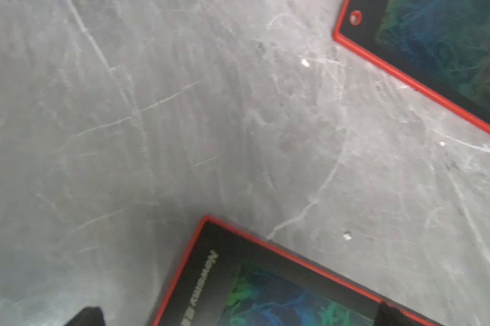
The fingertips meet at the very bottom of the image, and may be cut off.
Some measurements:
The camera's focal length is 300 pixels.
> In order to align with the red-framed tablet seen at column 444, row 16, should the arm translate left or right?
right
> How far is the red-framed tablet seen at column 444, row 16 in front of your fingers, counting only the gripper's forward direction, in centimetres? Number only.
18.0
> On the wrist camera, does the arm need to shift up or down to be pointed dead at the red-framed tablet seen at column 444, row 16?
up
